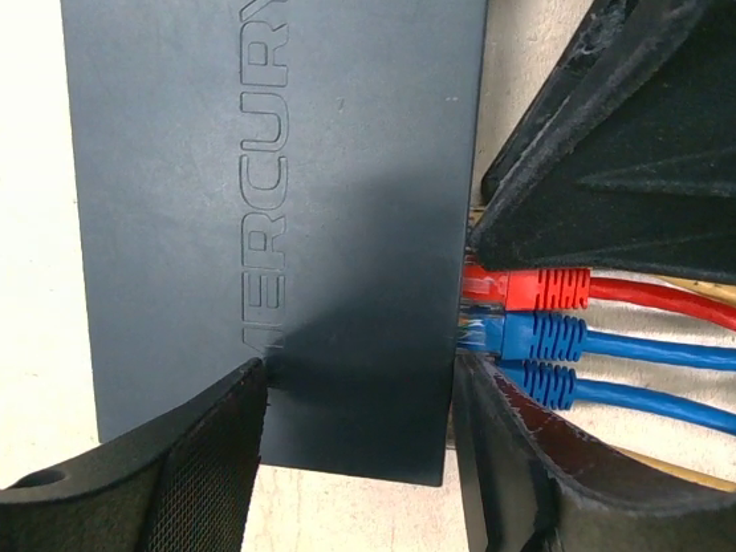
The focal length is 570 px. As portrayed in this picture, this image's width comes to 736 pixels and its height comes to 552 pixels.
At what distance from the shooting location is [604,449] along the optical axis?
8.5cm

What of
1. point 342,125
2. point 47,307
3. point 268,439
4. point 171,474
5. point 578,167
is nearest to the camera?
point 171,474

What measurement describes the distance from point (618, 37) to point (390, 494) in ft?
0.495

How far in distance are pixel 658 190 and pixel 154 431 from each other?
98 millimetres

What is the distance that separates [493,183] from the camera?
0.141 m

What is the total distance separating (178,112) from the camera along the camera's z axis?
0.137m

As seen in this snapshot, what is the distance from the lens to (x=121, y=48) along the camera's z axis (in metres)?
0.135

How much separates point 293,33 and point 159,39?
3.2 centimetres

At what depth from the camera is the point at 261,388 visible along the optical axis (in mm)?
138

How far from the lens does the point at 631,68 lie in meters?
0.083

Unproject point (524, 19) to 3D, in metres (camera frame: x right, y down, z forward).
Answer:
(0.040, -0.066, 0.143)

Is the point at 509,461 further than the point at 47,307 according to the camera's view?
No

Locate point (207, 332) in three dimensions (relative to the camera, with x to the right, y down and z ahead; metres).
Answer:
(-0.042, 0.015, 0.151)

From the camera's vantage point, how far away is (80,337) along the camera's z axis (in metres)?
0.189

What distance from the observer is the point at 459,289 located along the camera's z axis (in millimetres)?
138

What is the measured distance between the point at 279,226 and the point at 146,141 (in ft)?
0.124

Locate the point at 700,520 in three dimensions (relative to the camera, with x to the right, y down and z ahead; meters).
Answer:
(0.026, 0.019, 0.043)

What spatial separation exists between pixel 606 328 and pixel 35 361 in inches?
7.18

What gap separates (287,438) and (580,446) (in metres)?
0.091

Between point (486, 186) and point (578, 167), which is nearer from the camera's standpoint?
point (578, 167)

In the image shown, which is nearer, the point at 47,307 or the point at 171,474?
the point at 171,474

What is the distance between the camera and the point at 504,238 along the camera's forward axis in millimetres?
130

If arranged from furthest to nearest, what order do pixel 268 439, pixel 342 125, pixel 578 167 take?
pixel 268 439
pixel 342 125
pixel 578 167
